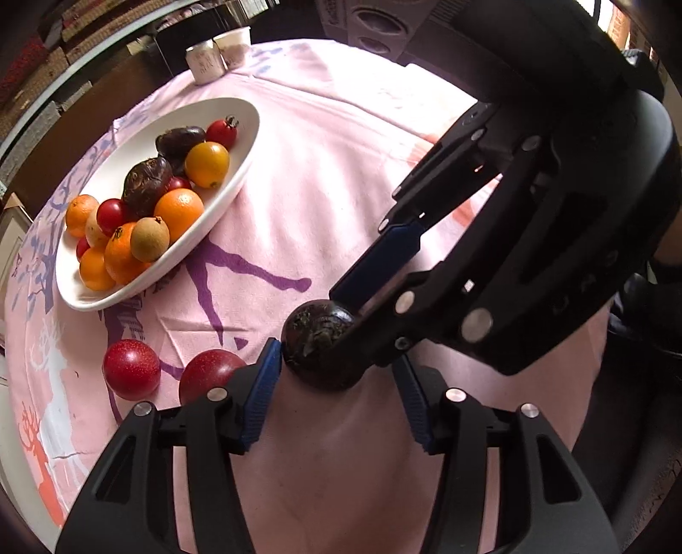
estimated depth of the point at (300,459) = 10.7 cm
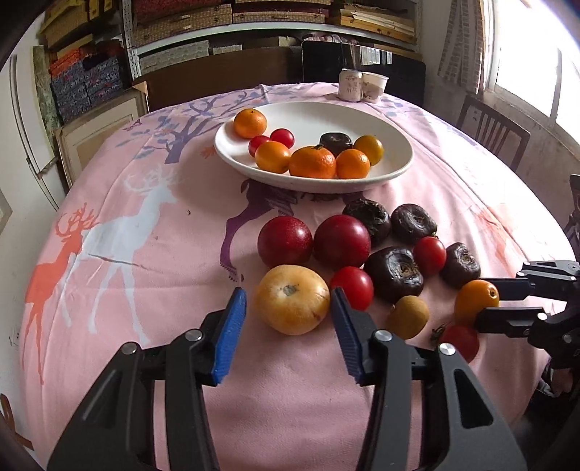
estimated depth of the point at (158,226) = 19.3 cm
